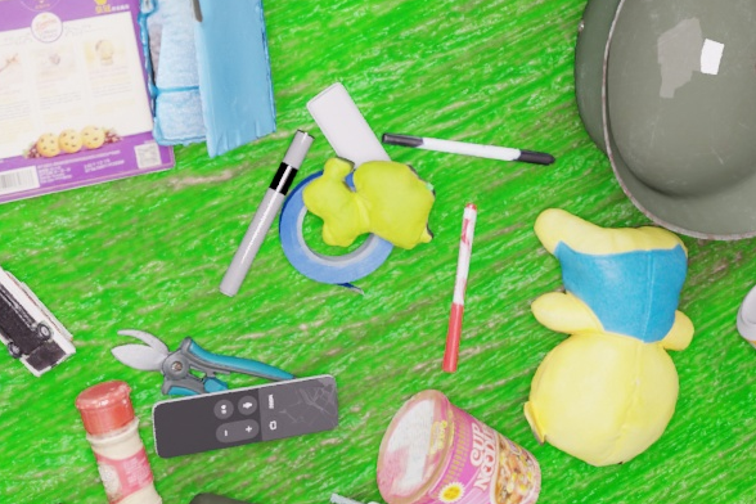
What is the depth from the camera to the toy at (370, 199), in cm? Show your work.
Edge pixels: (303, 200), (434, 200)
True size across the line of sight: about 10.0 cm
Size in the image = 434 - 303 = 131 px
Focal length: about 1180 px
Distance from the camera = focal length * true size / size in the image = 1180 * 10.0 / 131 = 90.1 cm
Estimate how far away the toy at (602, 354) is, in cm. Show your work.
Edge pixels: (617, 227), (602, 466)
True size across the line of sight: about 20.1 cm
Size in the image = sqrt((617 - 602)^2 + (466 - 227)^2) = 239 px
Distance from the camera = focal length * true size / size in the image = 1180 * 20.1 / 239 = 99.2 cm
